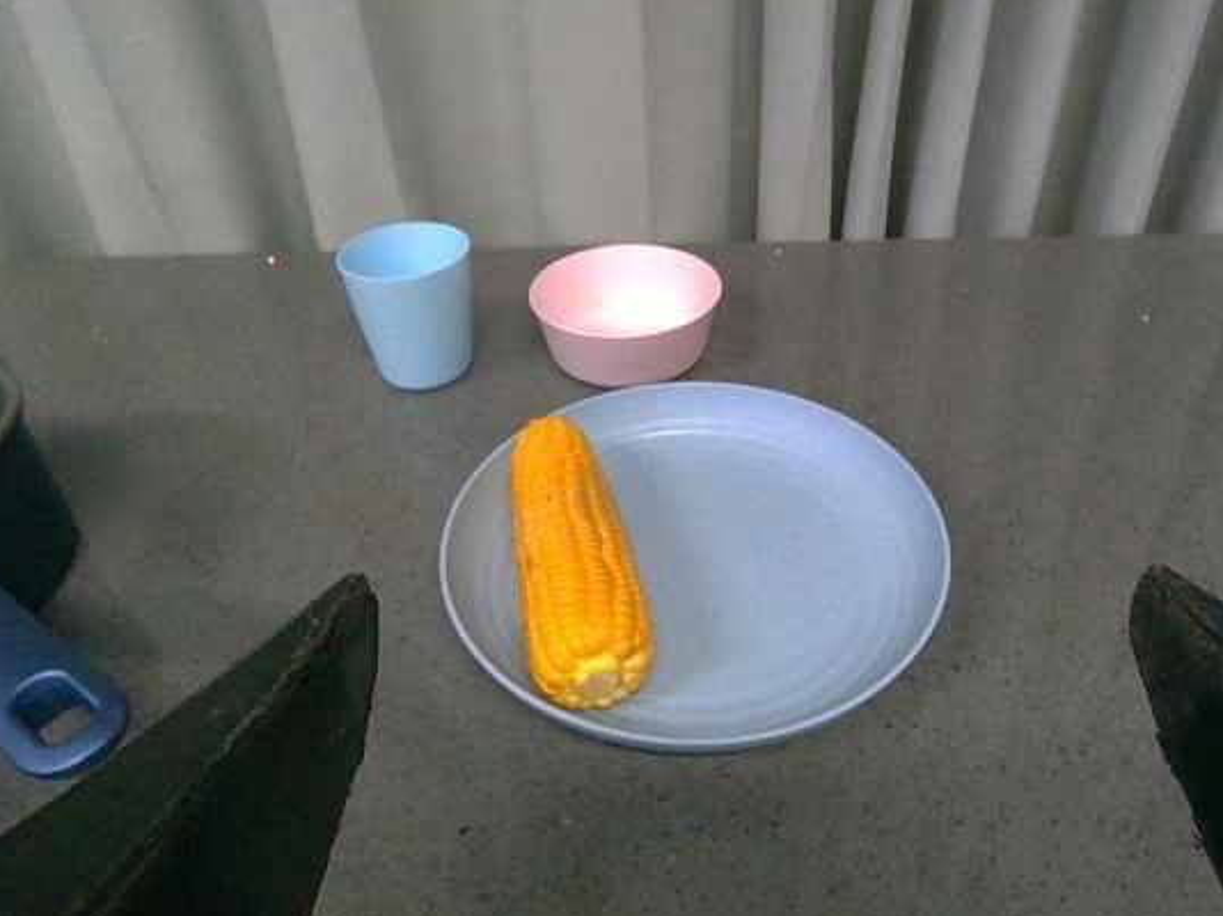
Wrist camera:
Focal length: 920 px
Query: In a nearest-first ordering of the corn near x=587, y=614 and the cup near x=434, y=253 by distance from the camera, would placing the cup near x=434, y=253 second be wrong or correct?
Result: correct
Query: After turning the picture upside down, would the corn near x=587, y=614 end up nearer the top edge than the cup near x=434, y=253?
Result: yes
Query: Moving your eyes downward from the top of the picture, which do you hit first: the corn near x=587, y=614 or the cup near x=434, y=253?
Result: the cup
